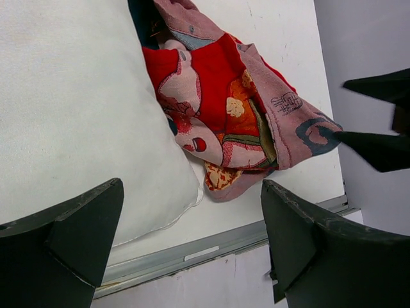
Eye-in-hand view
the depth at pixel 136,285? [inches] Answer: Around 14.7 in
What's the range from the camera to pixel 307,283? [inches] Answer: Around 3.3 in
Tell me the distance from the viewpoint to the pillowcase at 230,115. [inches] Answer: Around 15.1 in
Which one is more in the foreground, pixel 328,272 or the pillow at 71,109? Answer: Pixel 328,272
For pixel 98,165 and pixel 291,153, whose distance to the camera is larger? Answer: Pixel 291,153
